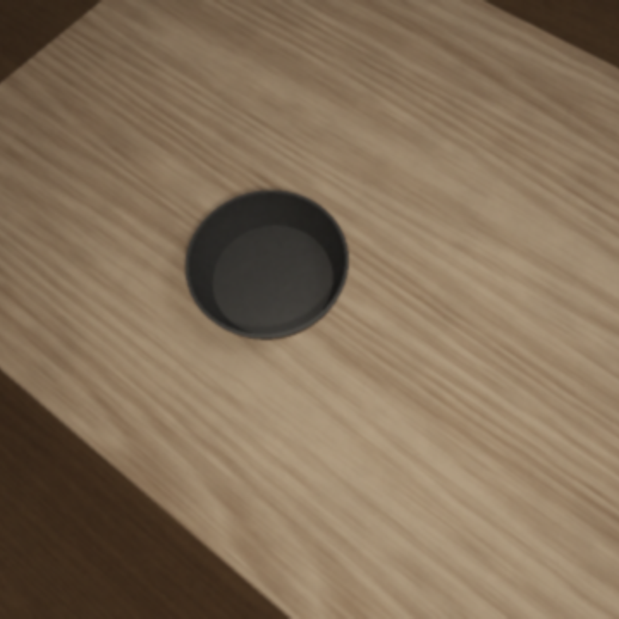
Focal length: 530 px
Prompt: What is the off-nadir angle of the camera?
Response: 21°.

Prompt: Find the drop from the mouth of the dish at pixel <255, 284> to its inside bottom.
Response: 4.0 centimeters.

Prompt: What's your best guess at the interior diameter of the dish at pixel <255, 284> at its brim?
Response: 13.8 centimeters.

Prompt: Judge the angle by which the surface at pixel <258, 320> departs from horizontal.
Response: 0°.

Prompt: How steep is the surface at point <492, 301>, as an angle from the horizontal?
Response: 0°.

